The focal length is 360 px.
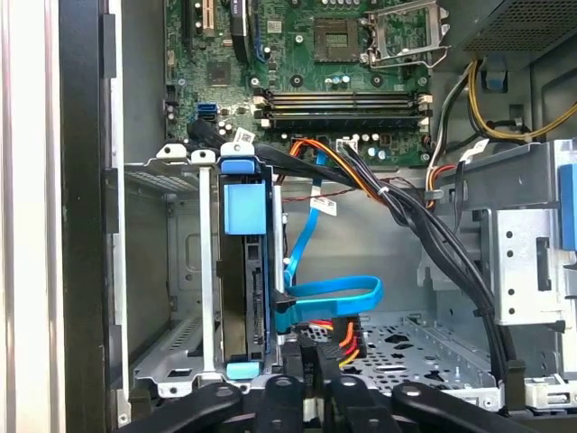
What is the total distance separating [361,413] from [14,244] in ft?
1.206

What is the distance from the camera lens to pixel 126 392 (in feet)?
0.564

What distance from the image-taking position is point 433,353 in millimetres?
257

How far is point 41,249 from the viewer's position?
1.100 feet

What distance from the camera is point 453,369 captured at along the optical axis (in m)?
0.227

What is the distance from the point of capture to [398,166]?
33.5cm

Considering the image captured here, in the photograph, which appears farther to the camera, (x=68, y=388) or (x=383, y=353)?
(x=383, y=353)

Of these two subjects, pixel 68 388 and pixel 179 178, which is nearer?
pixel 68 388

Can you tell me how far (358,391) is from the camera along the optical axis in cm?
11.1

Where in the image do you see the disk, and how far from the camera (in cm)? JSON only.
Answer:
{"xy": [254, 301], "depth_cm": 19.0}

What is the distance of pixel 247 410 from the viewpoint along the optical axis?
10.6cm

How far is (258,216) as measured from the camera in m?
0.186

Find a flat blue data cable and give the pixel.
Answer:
(330,292)

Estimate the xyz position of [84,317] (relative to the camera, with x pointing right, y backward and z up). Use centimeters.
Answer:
(-9.5, -16.5, -4.5)

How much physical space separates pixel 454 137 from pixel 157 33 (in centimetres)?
28.8

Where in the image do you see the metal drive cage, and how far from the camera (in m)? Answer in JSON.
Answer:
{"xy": [172, 270], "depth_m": 0.334}

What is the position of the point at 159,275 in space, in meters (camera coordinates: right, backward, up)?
(-0.107, -0.299, -0.045)

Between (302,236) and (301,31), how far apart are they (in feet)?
0.645

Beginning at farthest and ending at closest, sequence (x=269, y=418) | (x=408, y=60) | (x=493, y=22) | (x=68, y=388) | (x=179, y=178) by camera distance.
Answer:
(x=408, y=60) > (x=493, y=22) > (x=179, y=178) > (x=68, y=388) > (x=269, y=418)

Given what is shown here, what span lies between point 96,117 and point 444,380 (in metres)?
0.241
